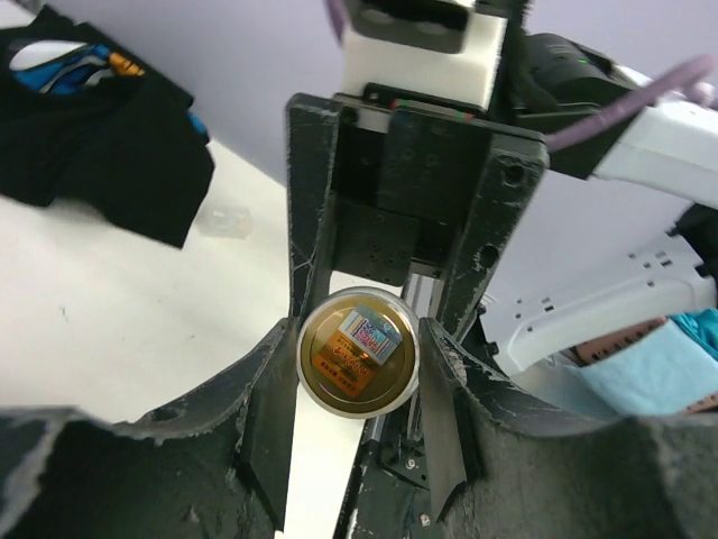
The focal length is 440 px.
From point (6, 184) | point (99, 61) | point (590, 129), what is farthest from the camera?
point (99, 61)

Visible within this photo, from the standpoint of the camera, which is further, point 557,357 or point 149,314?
point 557,357

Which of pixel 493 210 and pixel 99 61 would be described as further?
pixel 99 61

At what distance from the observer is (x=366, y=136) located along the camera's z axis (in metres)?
0.181

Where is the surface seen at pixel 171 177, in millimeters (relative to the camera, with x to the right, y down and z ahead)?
(-224, -104, 500)

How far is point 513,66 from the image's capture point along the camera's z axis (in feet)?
0.718

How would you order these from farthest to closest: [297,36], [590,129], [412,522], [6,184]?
1. [297,36]
2. [6,184]
3. [590,129]
4. [412,522]

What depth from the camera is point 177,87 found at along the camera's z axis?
689 millimetres

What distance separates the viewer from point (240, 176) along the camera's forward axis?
63.8 cm

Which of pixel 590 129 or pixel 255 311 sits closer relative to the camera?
pixel 590 129

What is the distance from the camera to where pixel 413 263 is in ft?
0.734

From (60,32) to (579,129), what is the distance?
24.42 inches

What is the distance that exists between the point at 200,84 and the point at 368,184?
61.7 cm

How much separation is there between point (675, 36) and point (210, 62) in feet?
2.071

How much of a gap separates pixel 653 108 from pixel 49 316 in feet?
1.560

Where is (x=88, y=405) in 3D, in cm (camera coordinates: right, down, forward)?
(-22.4, 11.1, 34.9)

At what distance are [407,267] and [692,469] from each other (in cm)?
18.5

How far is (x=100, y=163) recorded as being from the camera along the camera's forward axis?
43.9 centimetres

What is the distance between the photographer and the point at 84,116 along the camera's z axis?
0.476 meters

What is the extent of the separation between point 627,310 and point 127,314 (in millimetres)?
460

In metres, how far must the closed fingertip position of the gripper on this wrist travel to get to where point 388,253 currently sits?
0.070

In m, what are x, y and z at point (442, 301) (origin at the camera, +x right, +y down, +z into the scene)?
(0.031, 0.013, 0.175)

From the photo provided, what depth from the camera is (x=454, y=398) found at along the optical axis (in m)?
0.081

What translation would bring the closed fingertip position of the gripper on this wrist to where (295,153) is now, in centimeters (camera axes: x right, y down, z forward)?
(-2.4, -6.3, 1.7)

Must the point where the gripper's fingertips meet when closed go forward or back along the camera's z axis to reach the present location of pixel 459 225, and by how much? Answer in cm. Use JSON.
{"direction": "forward", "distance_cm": 3.8}

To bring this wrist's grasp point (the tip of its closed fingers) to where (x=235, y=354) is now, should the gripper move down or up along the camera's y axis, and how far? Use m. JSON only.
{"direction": "down", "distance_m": 0.069}

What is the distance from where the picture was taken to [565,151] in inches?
9.28
